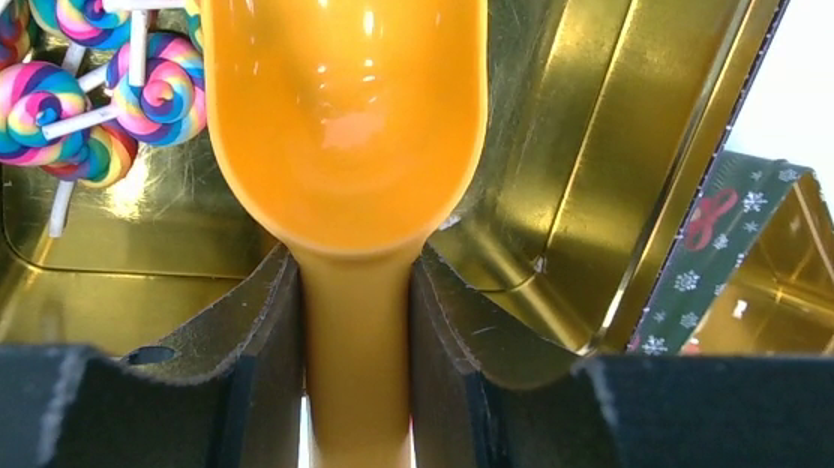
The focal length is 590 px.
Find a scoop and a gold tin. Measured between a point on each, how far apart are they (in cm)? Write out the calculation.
Scoop: at (345, 35), depth ~ 12.7 cm
Gold tin: at (621, 65), depth ~ 17.3 cm
Gap in the image plane ~ 8.0 cm
Depth gap = 17.3 - 12.7 = 4.6 cm
Distance = sqrt(gap in the image plane**2 + depth gap**2) = sqrt(8.0**2 + 4.6**2) = 9.2 cm
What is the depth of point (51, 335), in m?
0.17
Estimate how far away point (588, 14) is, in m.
0.18
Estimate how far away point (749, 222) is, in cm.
25.1
